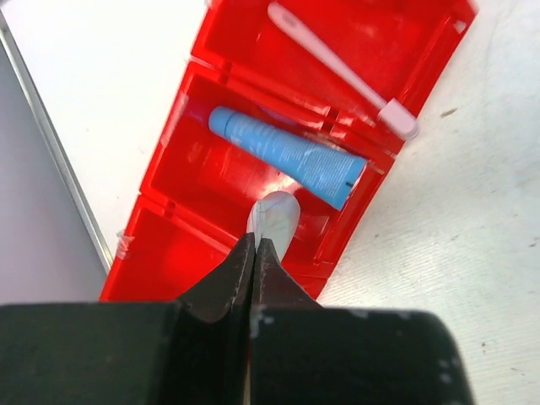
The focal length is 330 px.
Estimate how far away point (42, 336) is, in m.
0.032
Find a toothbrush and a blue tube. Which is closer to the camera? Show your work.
Toothbrush: at (394, 114), depth ≈ 23.2 cm
Blue tube: at (329, 172), depth ≈ 27.2 cm
Depths: 23.2 < 27.2
Closer: toothbrush
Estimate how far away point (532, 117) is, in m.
0.265
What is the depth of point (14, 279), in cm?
34.8
